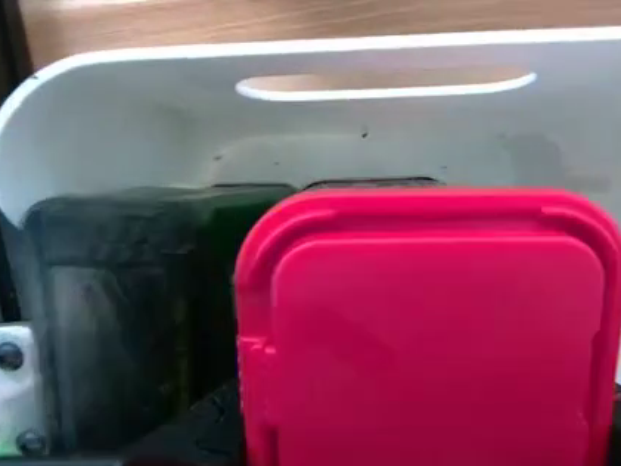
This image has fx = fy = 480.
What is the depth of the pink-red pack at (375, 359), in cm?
6.3
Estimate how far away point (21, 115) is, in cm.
7.8
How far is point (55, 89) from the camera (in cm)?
7.9
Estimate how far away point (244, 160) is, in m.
0.151
